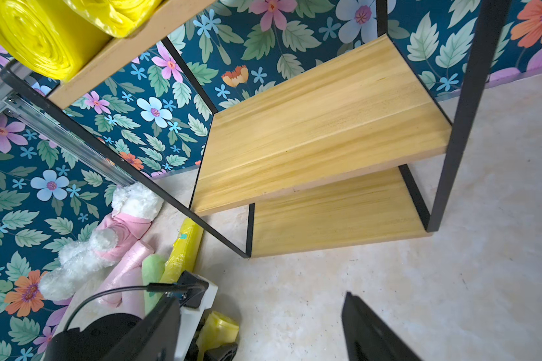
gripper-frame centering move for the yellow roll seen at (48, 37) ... left 0.131 m; up 0.103 m
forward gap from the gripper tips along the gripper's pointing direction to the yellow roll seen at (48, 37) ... 0.097 m
